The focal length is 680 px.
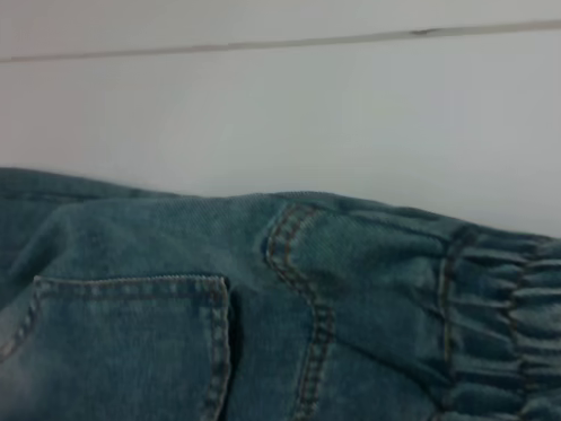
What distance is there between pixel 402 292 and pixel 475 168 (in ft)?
0.229

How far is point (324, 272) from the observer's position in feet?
0.878

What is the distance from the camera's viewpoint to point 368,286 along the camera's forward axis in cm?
26.0

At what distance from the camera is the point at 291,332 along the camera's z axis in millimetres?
282

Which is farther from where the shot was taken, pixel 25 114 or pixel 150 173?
pixel 25 114

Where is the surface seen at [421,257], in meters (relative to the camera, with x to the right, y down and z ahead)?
(0.051, 0.017, 0.246)

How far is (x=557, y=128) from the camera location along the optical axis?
10.95 inches

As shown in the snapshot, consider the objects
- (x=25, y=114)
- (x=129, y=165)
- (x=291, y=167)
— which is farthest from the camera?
(x=25, y=114)

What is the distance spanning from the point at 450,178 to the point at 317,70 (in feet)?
0.342

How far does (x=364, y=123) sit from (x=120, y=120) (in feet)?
0.517

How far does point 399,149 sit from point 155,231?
12.1 cm

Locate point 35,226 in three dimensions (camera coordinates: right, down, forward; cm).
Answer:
(-13.5, 0.9, 38.5)

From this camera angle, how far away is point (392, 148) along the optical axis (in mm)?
310

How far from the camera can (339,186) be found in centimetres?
31.2

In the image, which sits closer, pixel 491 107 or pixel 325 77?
pixel 491 107

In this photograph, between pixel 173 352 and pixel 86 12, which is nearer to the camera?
pixel 173 352

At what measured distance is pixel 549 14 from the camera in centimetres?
30.9

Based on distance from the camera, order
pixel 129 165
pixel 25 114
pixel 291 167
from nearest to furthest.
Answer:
1. pixel 291 167
2. pixel 129 165
3. pixel 25 114

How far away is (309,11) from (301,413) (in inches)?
8.74

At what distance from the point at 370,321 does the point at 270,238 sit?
54 millimetres

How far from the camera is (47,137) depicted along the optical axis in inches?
16.93

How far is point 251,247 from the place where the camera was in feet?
0.951

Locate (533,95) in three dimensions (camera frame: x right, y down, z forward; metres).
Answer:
(0.108, -0.049, 0.291)
